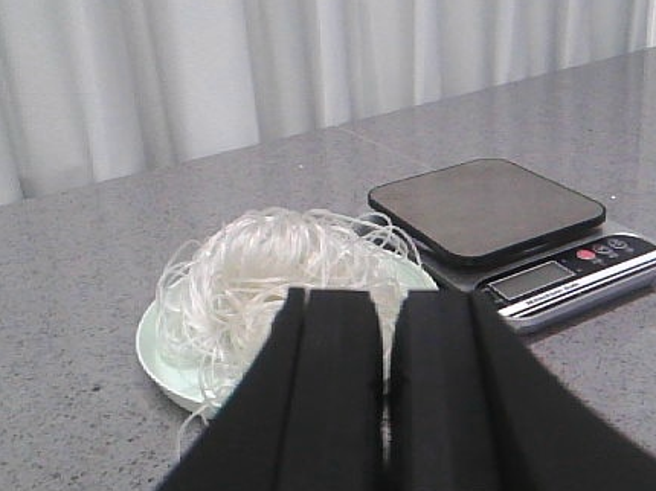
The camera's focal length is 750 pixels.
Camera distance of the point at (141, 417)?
17in

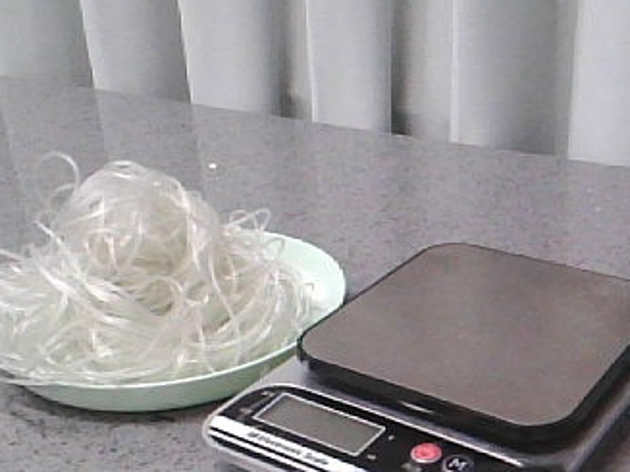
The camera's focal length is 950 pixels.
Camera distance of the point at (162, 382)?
17in

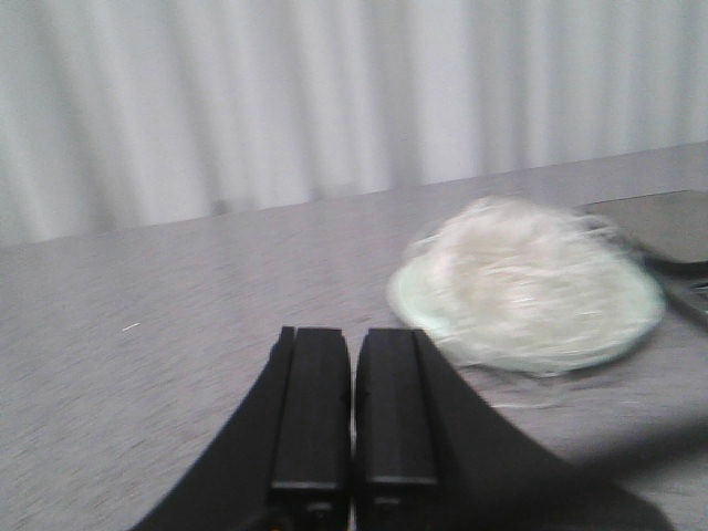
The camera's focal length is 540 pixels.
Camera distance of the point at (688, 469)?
10in

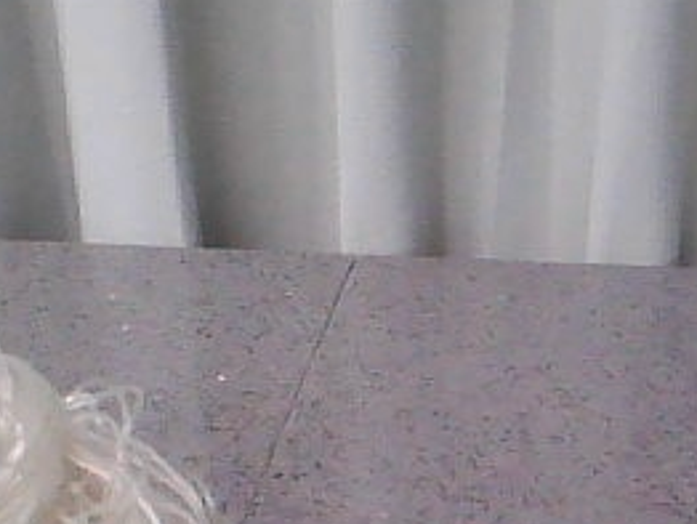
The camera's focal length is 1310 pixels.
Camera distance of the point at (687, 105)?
26in

